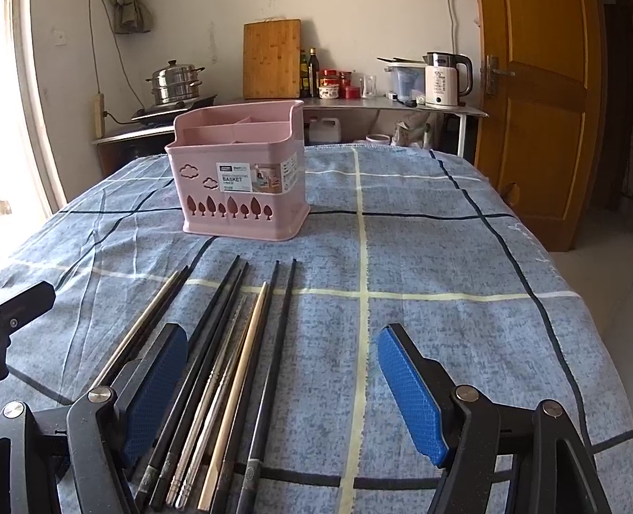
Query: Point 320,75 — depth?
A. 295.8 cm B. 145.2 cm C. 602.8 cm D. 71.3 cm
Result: B
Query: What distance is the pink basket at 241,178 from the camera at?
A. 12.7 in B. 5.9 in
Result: A
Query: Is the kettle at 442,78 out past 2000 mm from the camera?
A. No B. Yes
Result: A
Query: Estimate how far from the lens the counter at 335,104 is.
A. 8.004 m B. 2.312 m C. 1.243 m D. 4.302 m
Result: C
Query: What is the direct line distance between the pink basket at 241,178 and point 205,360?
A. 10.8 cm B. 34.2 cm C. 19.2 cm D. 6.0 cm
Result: C
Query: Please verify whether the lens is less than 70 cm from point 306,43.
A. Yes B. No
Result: B
